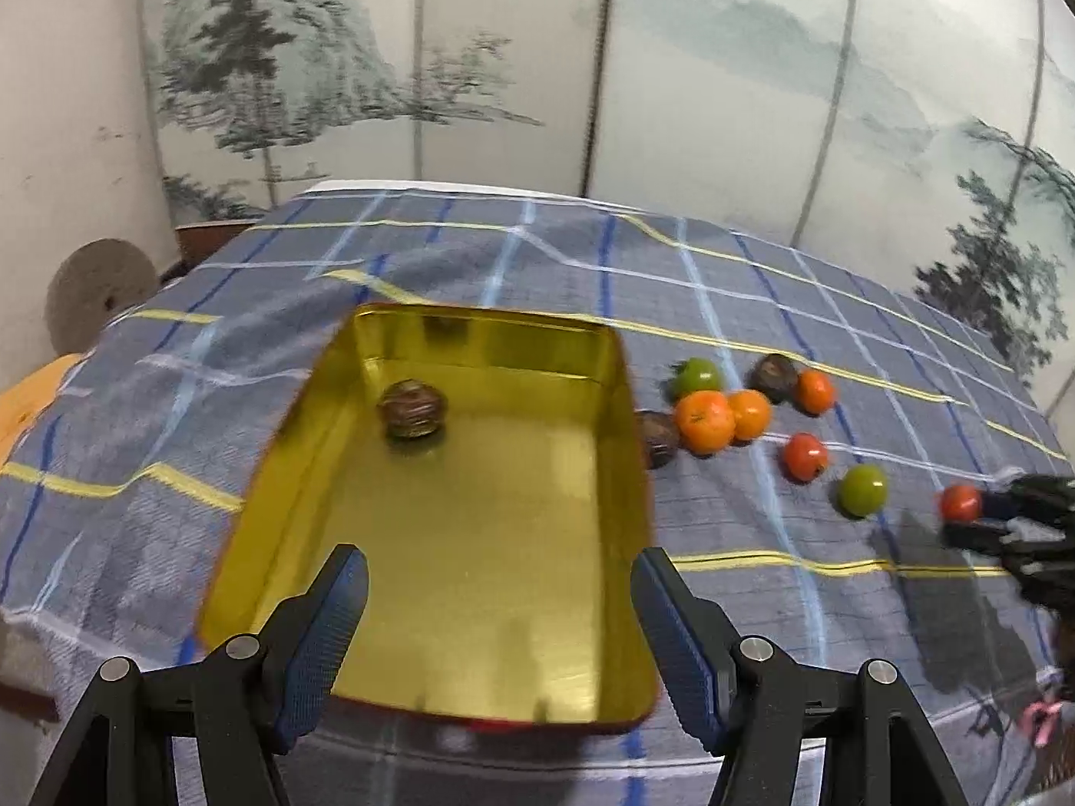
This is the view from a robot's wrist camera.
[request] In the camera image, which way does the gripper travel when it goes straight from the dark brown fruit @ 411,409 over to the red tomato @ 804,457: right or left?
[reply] right
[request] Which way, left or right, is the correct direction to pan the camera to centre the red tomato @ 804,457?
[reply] right
